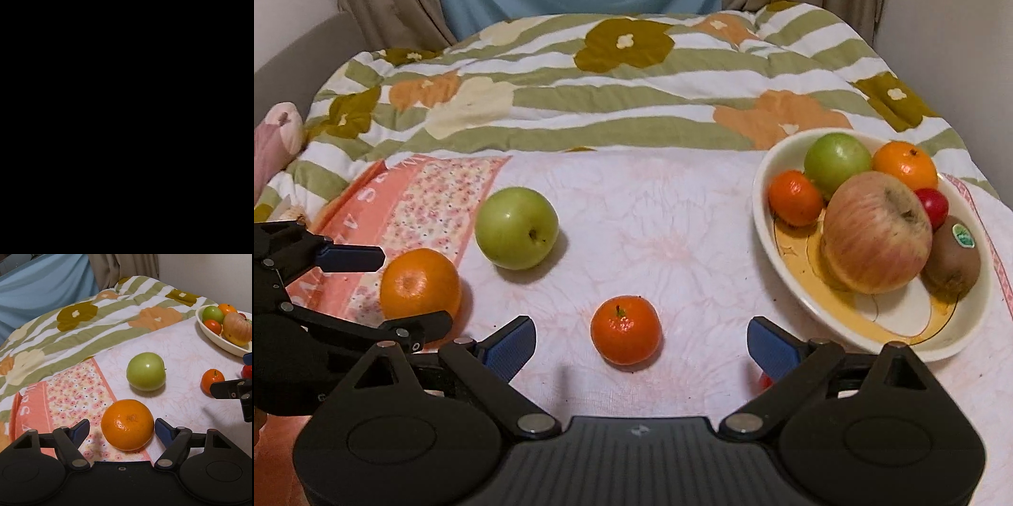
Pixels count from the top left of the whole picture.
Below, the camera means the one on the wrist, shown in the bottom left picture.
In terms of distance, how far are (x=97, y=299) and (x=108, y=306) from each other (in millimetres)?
136

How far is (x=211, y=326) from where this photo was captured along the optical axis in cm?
24.3

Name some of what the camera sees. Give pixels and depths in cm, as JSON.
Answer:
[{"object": "orange patterned towel", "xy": [70, 397], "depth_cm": 22.9}, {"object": "large orange", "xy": [127, 424], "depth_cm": 13.7}]

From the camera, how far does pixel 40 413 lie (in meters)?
0.21

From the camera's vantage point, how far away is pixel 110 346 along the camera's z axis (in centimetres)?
58.6

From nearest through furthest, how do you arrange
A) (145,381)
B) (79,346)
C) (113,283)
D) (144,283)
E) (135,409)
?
(135,409) → (145,381) → (79,346) → (144,283) → (113,283)

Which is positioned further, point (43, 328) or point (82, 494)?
point (43, 328)

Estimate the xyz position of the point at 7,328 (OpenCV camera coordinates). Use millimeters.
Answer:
(-1121, -517, 963)

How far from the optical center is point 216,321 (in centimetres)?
24.4

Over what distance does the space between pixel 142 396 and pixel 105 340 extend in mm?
460

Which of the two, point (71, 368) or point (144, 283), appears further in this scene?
point (144, 283)

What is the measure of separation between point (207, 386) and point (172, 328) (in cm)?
18.0

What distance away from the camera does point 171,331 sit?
0.30 meters

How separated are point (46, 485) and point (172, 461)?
0.06m

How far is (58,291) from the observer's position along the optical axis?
105.7cm

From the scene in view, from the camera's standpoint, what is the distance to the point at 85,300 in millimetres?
1063

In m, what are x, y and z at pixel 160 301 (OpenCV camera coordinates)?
(0.201, -0.457, 0.741)

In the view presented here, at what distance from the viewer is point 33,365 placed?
59.5 cm
